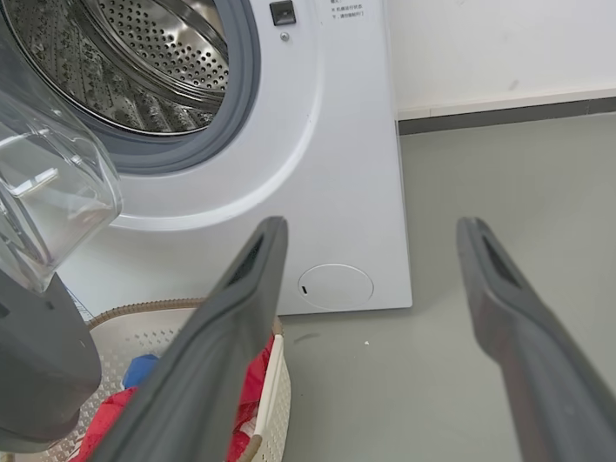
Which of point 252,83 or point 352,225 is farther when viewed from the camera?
point 352,225

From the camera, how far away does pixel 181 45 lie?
0.84 m

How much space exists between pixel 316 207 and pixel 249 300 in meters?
0.47

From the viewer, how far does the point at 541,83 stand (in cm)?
98.1

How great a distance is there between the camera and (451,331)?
669 millimetres

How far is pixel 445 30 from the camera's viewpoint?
938 millimetres

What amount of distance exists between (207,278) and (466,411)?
1.373ft

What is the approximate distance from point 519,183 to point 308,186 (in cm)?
58.4

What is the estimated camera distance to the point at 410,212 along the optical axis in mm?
897

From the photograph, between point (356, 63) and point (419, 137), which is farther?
point (419, 137)

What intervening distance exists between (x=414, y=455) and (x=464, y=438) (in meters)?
0.07

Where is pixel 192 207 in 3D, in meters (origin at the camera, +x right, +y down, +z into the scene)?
(-0.154, -0.033, 0.604)

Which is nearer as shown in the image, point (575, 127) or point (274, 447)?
point (274, 447)

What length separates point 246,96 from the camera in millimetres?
483

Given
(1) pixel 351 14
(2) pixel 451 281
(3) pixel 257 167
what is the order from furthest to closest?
1. (2) pixel 451 281
2. (3) pixel 257 167
3. (1) pixel 351 14

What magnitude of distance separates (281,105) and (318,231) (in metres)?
0.18

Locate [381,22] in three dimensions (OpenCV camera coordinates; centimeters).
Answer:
(6.8, -19.7, 38.9)

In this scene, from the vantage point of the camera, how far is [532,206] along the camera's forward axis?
2.721ft

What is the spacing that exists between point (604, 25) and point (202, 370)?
116.6 centimetres

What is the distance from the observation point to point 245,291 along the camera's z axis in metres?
0.09

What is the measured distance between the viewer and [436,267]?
0.77 meters

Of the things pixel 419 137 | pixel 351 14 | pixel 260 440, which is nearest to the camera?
pixel 351 14

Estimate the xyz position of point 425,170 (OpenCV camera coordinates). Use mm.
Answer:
(279, -146, 1000)
